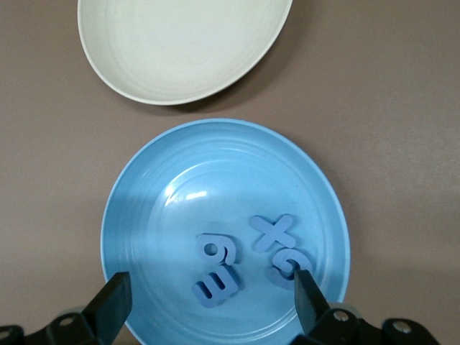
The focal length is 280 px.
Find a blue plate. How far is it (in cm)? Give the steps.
Position in the image: (210, 175)
Opposite edges: (102, 232), (346, 232)
Size in pixels = 346 − 102 = 244 px
Actual size ≈ 19.7 cm
Distance from the camera = focal length × actual size ÷ size in pixels = 280 × 19.7 ÷ 244 = 22.6 cm
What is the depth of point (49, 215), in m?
0.287
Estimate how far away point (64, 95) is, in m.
0.291
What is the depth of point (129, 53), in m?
0.264
